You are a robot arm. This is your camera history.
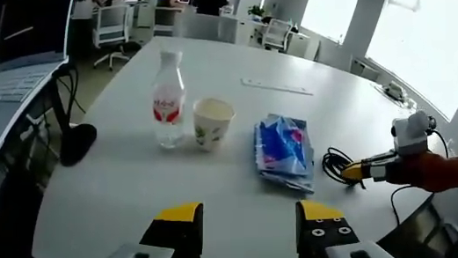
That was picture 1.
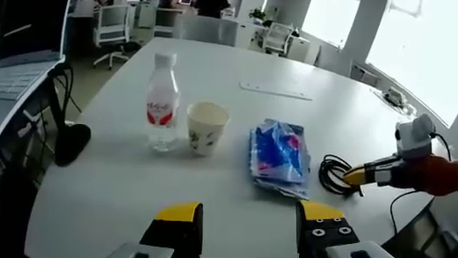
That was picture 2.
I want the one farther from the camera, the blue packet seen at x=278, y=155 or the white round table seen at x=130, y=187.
The blue packet

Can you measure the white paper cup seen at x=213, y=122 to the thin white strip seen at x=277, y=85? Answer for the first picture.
0.441 meters

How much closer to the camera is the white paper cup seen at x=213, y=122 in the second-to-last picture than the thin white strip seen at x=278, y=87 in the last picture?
0.412 meters

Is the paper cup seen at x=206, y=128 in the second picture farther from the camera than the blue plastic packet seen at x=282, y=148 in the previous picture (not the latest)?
No

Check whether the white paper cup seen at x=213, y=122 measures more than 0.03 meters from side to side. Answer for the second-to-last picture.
Yes

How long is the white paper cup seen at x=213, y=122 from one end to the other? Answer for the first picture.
0.093 meters

